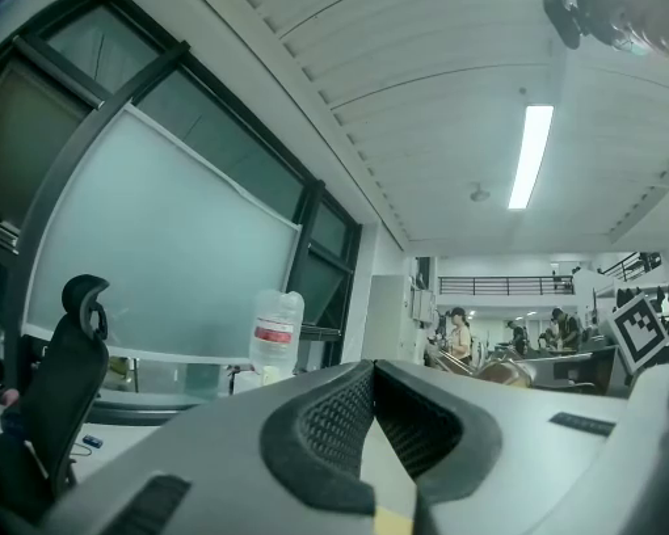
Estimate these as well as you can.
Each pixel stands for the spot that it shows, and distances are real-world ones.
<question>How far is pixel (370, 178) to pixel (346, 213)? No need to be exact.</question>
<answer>0.5 m.</answer>
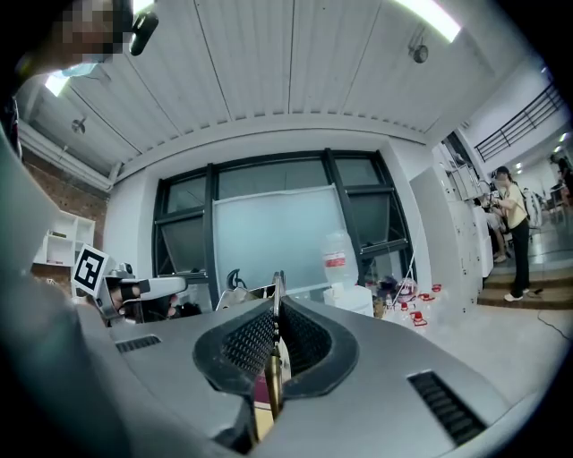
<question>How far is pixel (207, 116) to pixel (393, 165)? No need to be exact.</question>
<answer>2.6 m.</answer>
